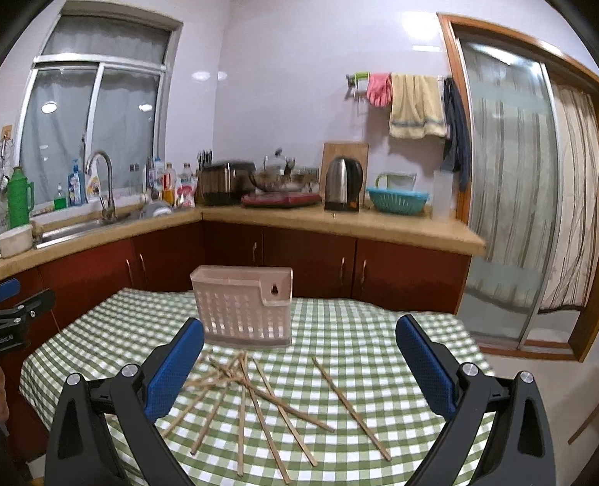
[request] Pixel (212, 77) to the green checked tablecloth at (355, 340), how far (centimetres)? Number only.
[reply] 206.4
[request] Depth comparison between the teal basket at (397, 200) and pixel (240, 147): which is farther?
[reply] pixel (240, 147)
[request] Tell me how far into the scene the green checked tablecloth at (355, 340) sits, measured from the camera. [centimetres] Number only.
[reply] 45.5
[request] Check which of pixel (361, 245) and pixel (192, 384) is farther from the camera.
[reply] pixel (361, 245)
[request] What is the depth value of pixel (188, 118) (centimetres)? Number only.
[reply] 143.1
